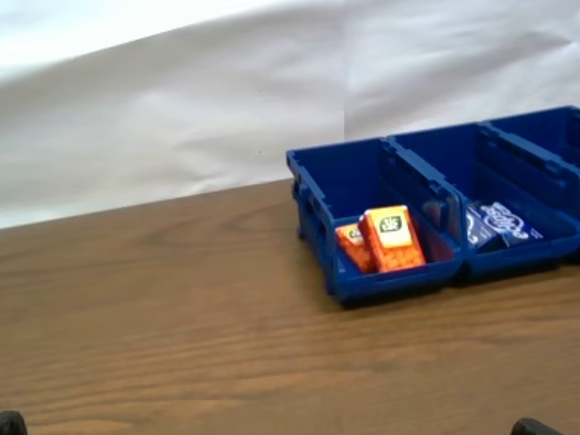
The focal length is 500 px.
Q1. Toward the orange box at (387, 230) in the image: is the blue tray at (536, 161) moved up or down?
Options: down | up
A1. down

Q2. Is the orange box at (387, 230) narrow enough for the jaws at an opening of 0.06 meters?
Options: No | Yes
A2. Yes

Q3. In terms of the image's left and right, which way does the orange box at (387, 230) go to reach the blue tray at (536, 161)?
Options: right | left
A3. right

